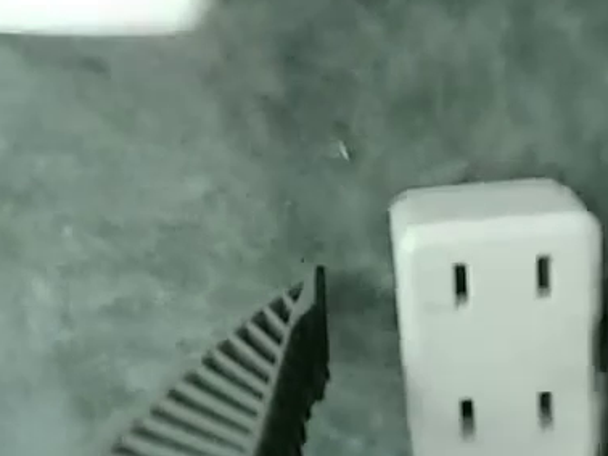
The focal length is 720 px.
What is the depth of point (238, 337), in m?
0.10
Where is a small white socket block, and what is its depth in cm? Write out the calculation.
Position in the image: (497, 260)
Edge pixels: (403, 359), (595, 344)
Span in the image = √((595 − 403)² + (359 − 344)²) = 193 px
Actual span ≈ 2.9 cm
Distance from the camera = focal length × actual span ÷ span in the image = 720 × 2.9 ÷ 193 = 10.8 cm
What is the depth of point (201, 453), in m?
0.08
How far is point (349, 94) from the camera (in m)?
0.12
